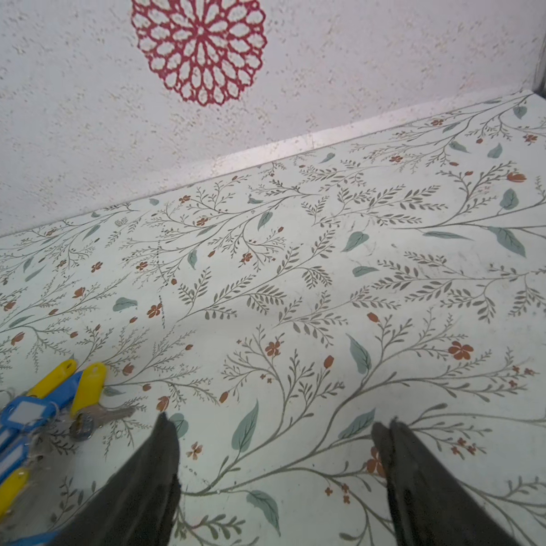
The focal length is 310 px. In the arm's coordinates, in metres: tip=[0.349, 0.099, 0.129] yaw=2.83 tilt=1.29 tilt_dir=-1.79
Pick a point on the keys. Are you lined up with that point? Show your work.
Keys: pixel (24, 416)
Spot straight below the gripper: (340, 515)
Error right in the image: about -0.221 m
Error up in the image: about 0.059 m
Image right, in the arm's axes = (cos(yaw), sin(yaw)) = (cos(2.83), sin(2.83)) = (-0.952, 0.307)
Image up, in the arm's axes = (-sin(yaw), cos(yaw)) = (-0.307, -0.952)
Move = error right * image right + error up * image up = -0.221 * (-0.952, 0.307) + 0.059 * (-0.307, -0.952) = (0.192, -0.124) m
Target = tip + move = (0.349, 0.099) + (0.192, -0.124) = (0.541, -0.025) m
Length of the move = sqrt(0.192^2 + (-0.124)^2) = 0.229 m
Lined up (within 0.02 m)? 0.229 >= 0.02, so no
